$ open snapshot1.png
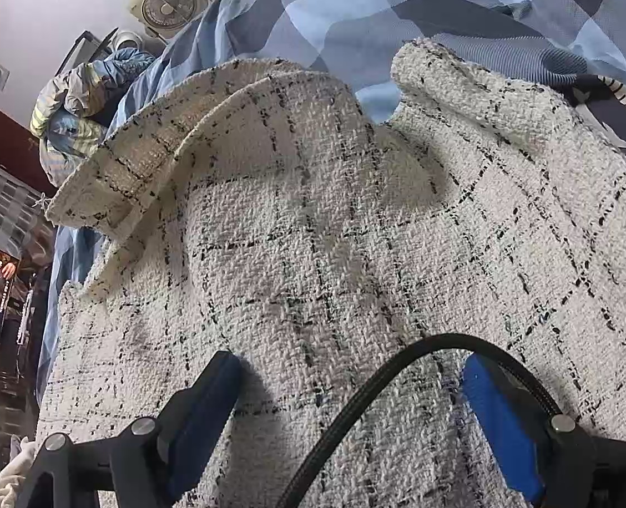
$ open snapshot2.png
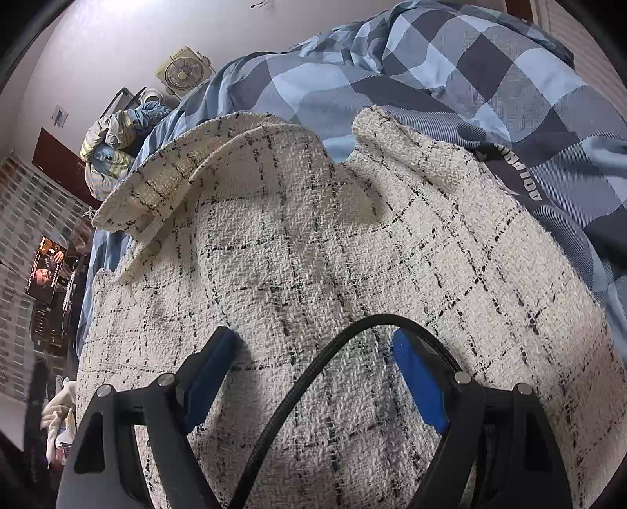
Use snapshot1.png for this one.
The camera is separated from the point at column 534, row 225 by 10.2 centimeters.
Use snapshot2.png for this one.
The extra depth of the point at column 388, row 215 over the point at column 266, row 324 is 2.2 centimeters.
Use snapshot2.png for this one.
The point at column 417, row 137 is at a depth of 11.6 centimeters.
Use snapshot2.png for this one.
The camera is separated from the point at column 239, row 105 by 25.0 centimeters.
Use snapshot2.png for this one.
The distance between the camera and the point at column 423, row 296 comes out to 10.7 centimeters.
